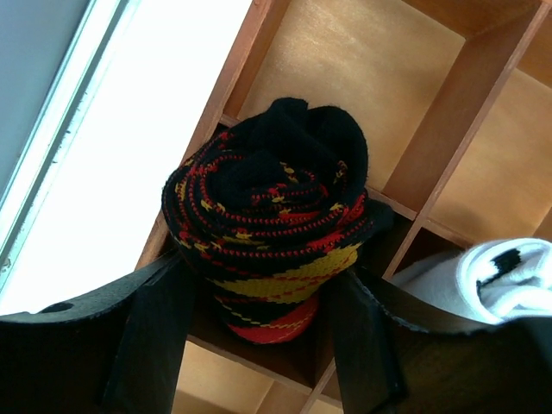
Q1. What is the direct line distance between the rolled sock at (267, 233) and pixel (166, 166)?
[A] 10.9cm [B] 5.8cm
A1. A

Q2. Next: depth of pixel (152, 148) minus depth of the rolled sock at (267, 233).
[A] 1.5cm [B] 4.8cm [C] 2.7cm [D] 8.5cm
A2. D

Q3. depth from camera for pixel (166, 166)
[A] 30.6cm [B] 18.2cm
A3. B

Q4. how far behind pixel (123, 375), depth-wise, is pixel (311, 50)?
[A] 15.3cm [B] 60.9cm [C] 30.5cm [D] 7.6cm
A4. D

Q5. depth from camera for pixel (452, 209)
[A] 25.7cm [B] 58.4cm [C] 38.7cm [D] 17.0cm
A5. D

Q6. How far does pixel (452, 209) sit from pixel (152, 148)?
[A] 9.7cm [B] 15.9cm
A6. B

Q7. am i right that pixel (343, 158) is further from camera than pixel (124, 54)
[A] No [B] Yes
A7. A

